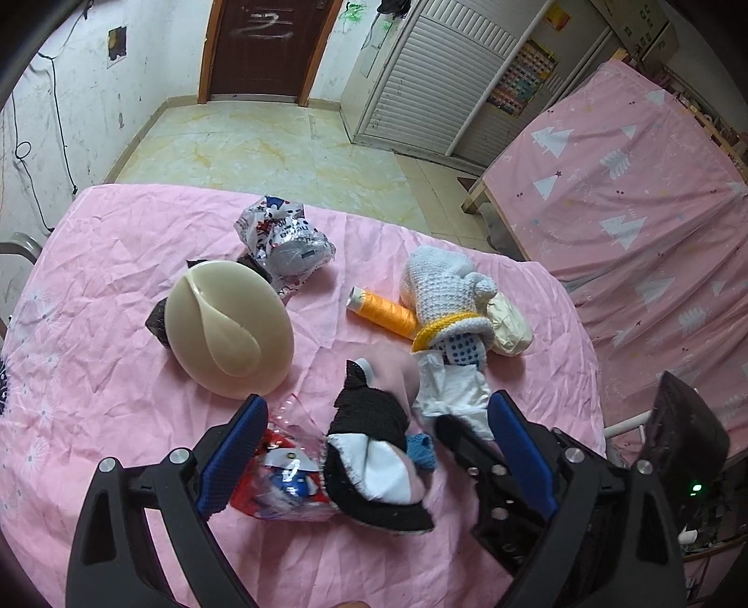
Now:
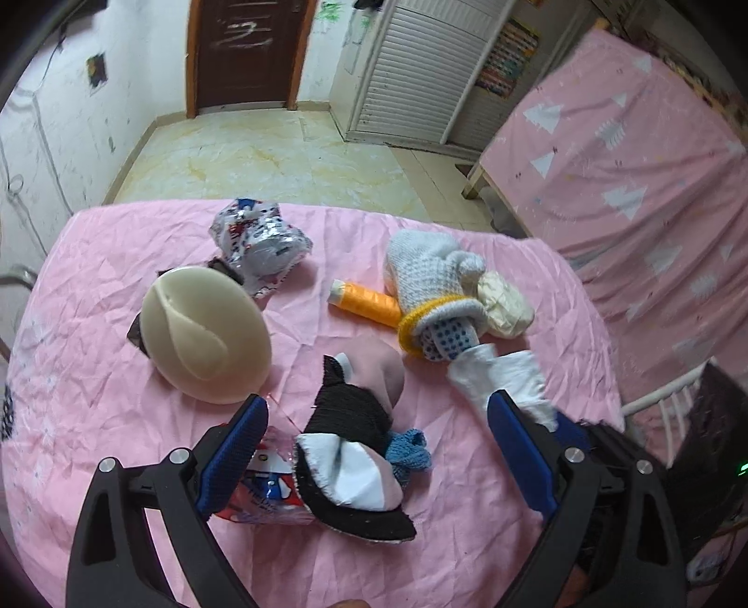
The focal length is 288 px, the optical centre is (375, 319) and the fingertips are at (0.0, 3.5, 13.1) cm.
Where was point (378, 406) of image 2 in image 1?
[400, 409]
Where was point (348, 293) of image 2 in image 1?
[369, 301]
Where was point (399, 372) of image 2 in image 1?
[416, 379]
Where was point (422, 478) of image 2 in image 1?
[428, 479]
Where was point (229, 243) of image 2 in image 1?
[255, 240]
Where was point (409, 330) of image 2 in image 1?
[427, 340]
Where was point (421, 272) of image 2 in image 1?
[443, 288]
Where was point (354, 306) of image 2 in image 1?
[373, 314]
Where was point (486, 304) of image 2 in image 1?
[493, 323]
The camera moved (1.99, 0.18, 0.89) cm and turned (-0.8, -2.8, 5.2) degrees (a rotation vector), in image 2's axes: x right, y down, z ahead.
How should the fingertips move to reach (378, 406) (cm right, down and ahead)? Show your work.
Match in image 1: (400, 409)
Lens distortion: small
Corrected for the turn = (400, 409) rotated by (0.8, 2.8, -5.2) degrees = (422, 402)
Disparity in x = 422 - 378 = 44 px
Pixels from centre = 422 - 375 = 47 px
Depth = (focal length · move right - pixels from centre · move ahead) / disparity = (288 · 1.99 - 47 · 0.89) / 44 = (573.12 - 41.83) / 44 = 531.29 / 44 = 12.1 cm
Right of the camera = (x - centre x) · depth / focal length = (378 - 375) · 12.1 / 288 = 0.1 cm
Down from the camera = (y - centre y) · depth / focal length = (406 - 319) · 12.1 / 288 = 3.7 cm
From the fingertips = (right, down, depth) - fingertips = (0.1, 3.7, 12.1) - (0.0, 3.5, 13.1) = (0.1, 0.2, -1.0) cm
Is that point where the fingertips would close? yes
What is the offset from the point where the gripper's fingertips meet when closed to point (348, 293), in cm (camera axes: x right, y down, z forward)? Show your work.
Match in image 1: (369, 301)
Lens distortion: small
Corrected for the turn = (369, 301) rotated by (0.8, 2.8, -5.2) degrees = (381, 297)
Disparity in x = 381 - 348 = 33 px
Pixels from centre = 381 - 375 = 6 px
Depth = (focal length · move right - pixels from centre · move ahead) / disparity = (288 · 1.99 - 6 · 0.89) / 33 = (573.12 - 5.34) / 33 = 567.78 / 33 = 17.2 cm
Right of the camera = (x - centre x) · depth / focal length = (348 - 375) · 17.2 / 288 = -1.6 cm
Down from the camera = (y - centre y) · depth / focal length = (293 - 319) · 17.2 / 288 = -1.6 cm
From the fingertips = (right, down, depth) - fingertips = (-1.6, -1.6, 17.2) - (0.0, 3.5, 13.1) = (-1.6, -5.1, 4.1) cm
Is that point where the fingertips would close? no
